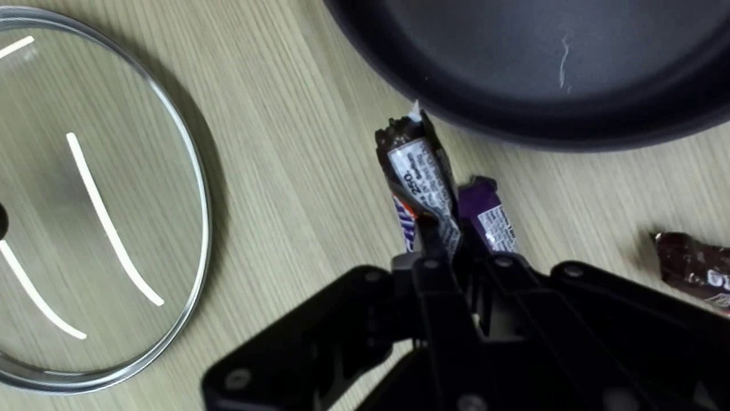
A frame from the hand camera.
the point at (x=187, y=135) depth estimate: 11.0 in
depth reading for the point at (x=384, y=239): 10.9 in
the point at (x=359, y=137) z-depth: 10.6 in
farther from lens, the point at (x=47, y=268) or the point at (x=700, y=237): the point at (x=47, y=268)
depth of the point at (x=159, y=290): 12.0 in
camera depth of the point at (x=244, y=166): 11.2 in
direct distance the point at (x=47, y=268)–the point at (x=700, y=237): 17.5 in
